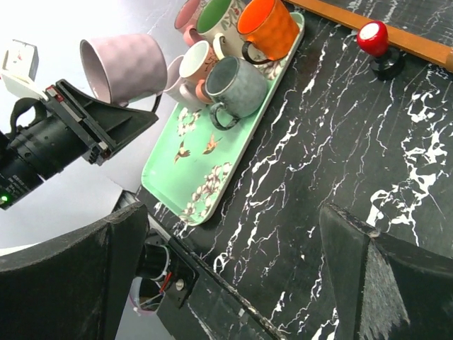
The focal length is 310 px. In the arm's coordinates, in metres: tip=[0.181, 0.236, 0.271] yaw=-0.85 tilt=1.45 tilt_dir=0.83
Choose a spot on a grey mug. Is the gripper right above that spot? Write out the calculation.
Grey mug: at (236, 86)
Spot straight below the gripper: (405, 283)
Error right in the picture ≈ -0.154 m
Error up in the picture ≈ 0.317 m
Picture right, in the arm's axes = (cos(yaw), sin(yaw)) = (cos(-0.85), sin(-0.85)) = (0.660, -0.751)
Picture up, in the arm's axes = (-sin(yaw), cos(yaw)) = (0.751, 0.660)
Move = error right × picture right + error up × picture up = -0.154 × (0.660, -0.751) + 0.317 × (0.751, 0.660) = (0.136, 0.325) m
Goal = tip + move = (0.181, 0.236) + (0.136, 0.325) = (0.317, 0.561) m
Length of the move = √(0.136² + 0.325²) = 0.352 m
Lined up (within 0.02 m)? 0.352 ≥ 0.02, so no
